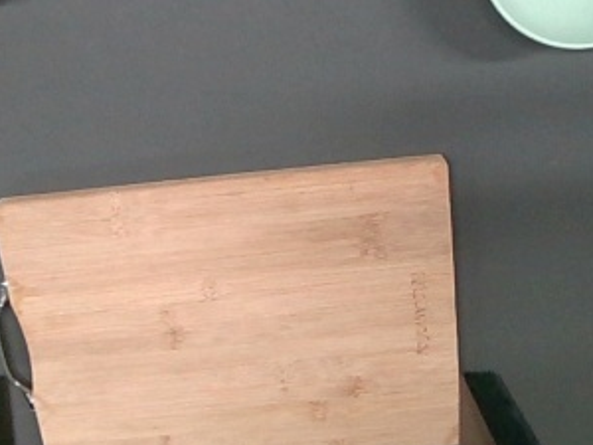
[INFO] point (422,135) distance from viewpoint: 54.9 centimeters
[INFO] greater camera distance (point (313,408), point (572,82)): point (313,408)
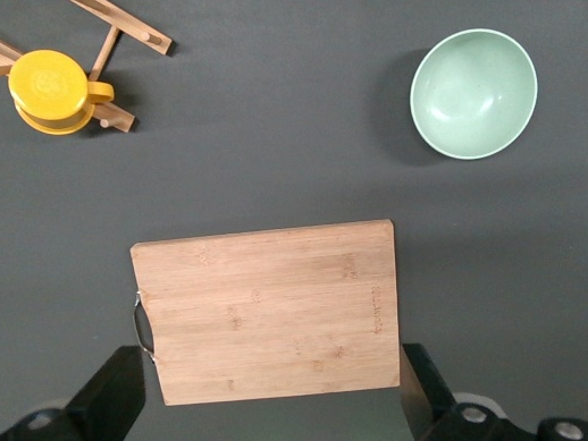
[INFO] point (237,248) distance from viewpoint: 55.4 centimeters
[INFO] greater camera distance (point (404,240), point (422,357)): point (404,240)
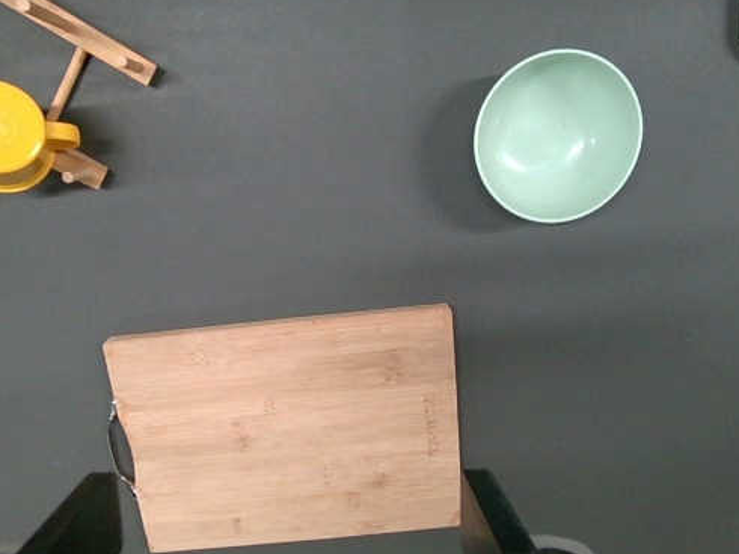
[INFO] point (738,488) distance from viewpoint: 63.1 centimeters
